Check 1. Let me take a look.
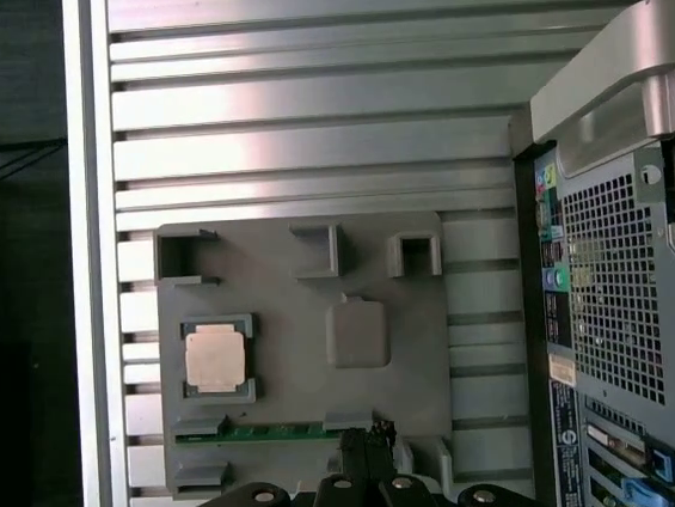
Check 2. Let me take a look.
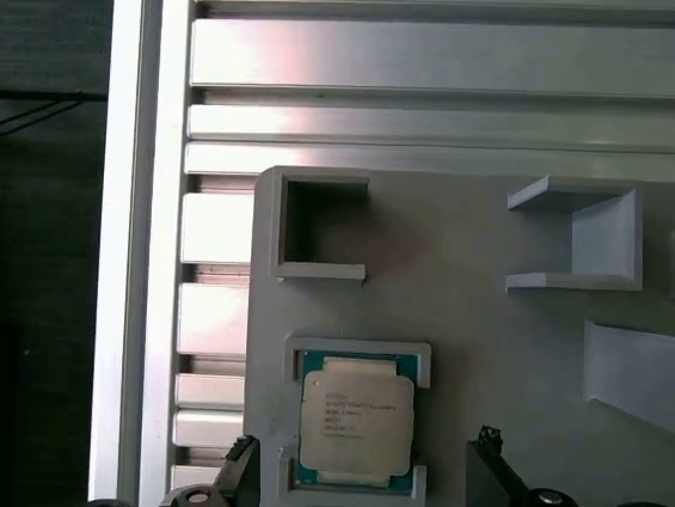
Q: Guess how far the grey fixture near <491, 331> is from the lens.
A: 0.197 meters.
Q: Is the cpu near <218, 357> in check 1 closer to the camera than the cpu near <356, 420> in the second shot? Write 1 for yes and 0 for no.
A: 0
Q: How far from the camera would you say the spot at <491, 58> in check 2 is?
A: 0.210 meters.
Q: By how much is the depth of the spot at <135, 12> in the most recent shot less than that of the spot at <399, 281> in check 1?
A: 0.143 meters.
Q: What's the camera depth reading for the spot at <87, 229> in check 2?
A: 1.067 meters.
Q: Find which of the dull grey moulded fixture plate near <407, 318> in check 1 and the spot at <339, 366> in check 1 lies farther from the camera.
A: The dull grey moulded fixture plate near <407, 318> in check 1.
